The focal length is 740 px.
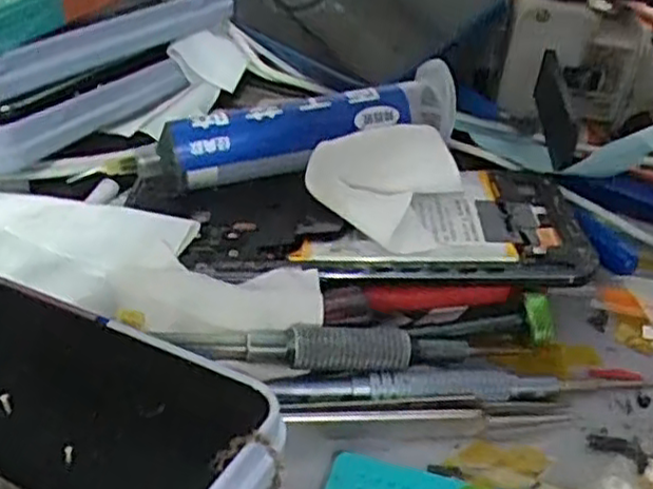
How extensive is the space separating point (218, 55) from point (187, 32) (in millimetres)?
18

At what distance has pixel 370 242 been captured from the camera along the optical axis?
23.5 cm

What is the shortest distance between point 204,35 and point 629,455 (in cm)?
25.0

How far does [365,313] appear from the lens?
21.8cm

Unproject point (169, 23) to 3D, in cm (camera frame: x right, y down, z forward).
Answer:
(-6.9, -9.7, 32.3)

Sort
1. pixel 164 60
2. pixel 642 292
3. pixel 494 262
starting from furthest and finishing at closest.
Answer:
pixel 164 60
pixel 642 292
pixel 494 262

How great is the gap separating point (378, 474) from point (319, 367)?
0.034 metres

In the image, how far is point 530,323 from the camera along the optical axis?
233 millimetres

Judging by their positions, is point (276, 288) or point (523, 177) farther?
point (523, 177)

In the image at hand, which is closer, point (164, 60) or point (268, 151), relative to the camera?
point (268, 151)

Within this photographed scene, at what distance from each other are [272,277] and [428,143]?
0.080 m

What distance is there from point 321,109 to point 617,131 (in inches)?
6.05

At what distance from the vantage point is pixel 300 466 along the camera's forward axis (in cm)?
19.5

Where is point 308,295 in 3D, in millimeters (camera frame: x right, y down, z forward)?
(-5, 15, 219)

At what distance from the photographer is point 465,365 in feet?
0.712

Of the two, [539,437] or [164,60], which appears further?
[164,60]

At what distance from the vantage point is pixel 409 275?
229mm

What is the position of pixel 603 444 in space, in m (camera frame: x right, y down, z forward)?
(0.075, 0.054, 0.202)

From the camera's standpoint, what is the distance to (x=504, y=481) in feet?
0.630

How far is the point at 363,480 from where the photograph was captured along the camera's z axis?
184 mm

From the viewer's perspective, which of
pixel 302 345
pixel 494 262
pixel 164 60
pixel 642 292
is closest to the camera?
pixel 302 345

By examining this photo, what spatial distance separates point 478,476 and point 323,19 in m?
0.752

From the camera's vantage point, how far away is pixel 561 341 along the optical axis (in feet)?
0.781
